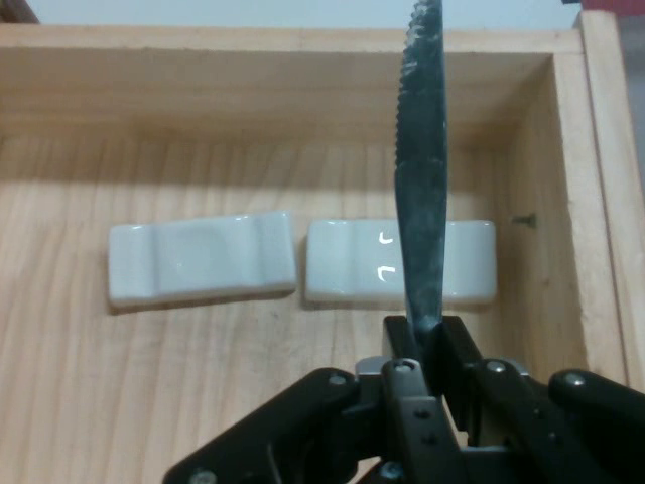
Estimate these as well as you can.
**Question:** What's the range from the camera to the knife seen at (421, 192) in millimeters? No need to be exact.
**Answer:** 170 mm

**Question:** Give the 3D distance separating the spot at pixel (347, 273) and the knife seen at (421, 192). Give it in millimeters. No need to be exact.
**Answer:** 167 mm

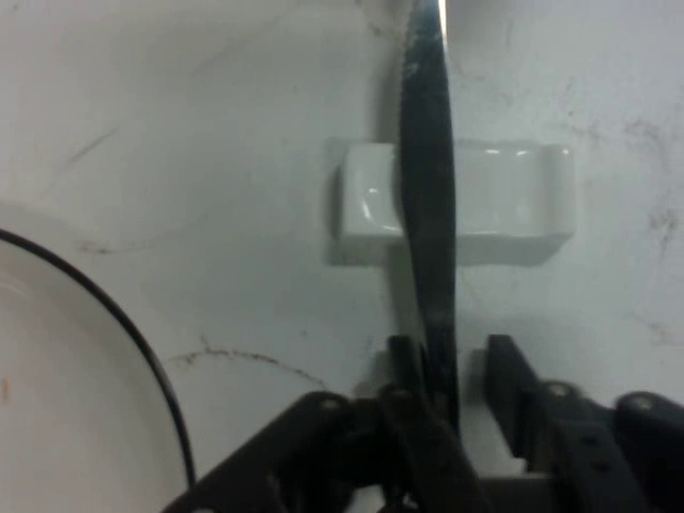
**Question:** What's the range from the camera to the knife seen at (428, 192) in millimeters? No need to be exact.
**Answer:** 196 mm

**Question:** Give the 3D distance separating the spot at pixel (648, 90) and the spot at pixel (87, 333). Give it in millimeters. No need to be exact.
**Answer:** 205 mm

